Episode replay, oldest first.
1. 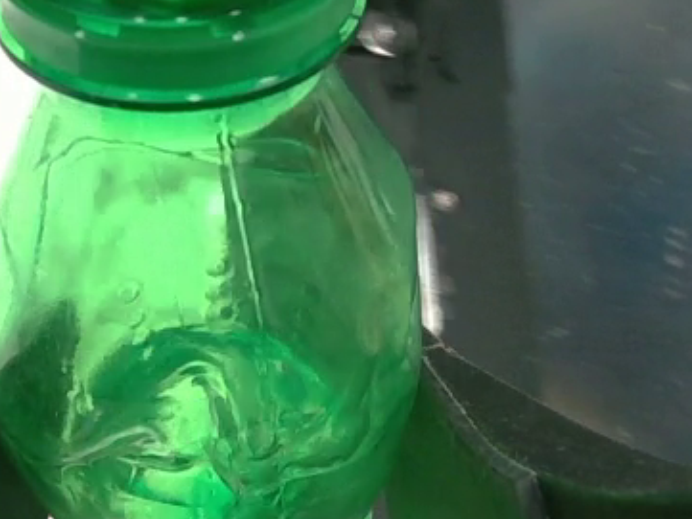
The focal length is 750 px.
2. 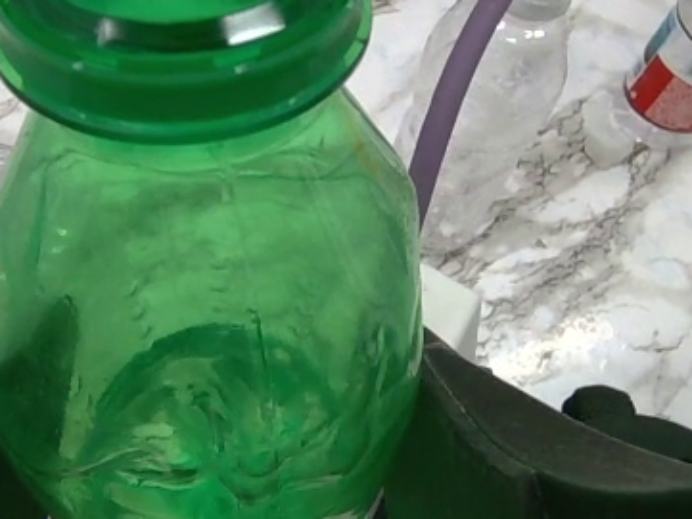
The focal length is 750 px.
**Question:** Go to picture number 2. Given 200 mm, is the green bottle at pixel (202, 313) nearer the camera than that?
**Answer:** Yes.

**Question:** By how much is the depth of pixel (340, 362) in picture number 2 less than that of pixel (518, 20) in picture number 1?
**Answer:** 381 mm.

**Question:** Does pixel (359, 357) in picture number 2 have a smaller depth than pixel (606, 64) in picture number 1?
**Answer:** Yes.

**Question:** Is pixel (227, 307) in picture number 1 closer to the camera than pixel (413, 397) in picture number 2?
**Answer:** Yes.

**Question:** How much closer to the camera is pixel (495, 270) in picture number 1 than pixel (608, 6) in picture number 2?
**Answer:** 166 mm.

